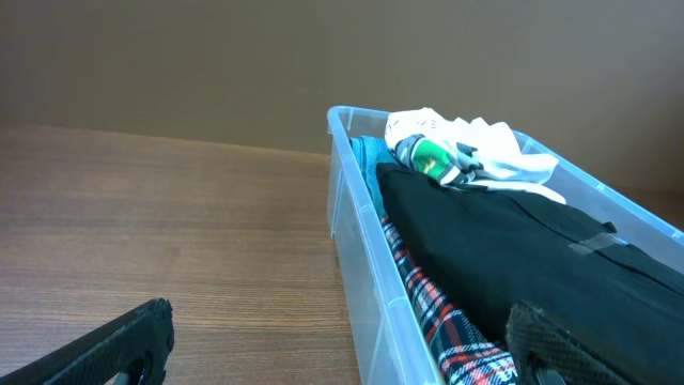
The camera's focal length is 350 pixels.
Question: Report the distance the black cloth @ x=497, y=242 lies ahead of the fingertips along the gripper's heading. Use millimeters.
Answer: 131 millimetres

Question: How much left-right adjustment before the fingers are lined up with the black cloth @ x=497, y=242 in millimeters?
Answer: right 108 millimetres

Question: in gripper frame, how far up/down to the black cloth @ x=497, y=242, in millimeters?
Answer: down 64 millimetres

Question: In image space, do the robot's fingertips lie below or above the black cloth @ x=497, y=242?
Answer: below

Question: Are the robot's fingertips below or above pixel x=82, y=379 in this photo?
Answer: above

